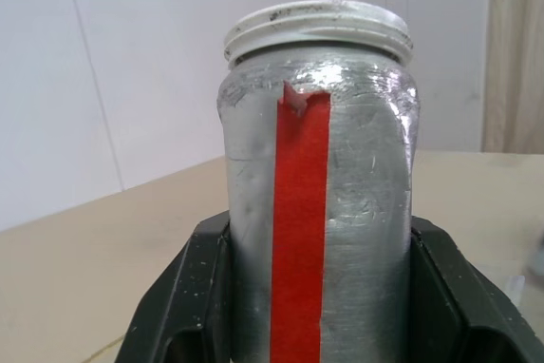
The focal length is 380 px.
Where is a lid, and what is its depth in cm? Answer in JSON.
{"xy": [347, 21], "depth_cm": 6.7}
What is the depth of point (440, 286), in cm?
6.4
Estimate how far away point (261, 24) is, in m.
0.070
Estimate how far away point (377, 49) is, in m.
0.071
